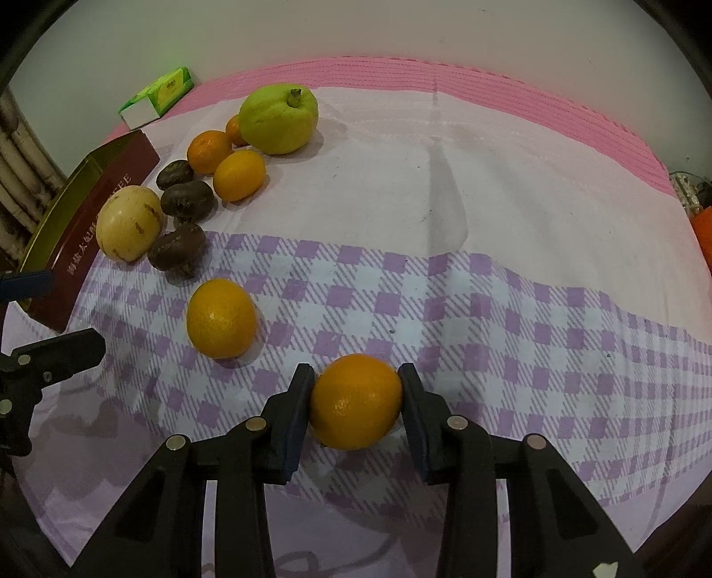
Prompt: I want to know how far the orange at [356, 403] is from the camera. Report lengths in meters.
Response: 0.090 m

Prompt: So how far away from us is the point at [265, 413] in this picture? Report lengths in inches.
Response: 3.3 in

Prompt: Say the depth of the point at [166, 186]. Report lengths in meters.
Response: 0.179 m

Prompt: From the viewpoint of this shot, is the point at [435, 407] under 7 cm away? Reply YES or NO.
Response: NO

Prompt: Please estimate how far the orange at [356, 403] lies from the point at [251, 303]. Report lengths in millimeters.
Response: 69 mm

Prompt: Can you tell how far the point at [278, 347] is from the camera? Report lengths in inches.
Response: 5.3 in

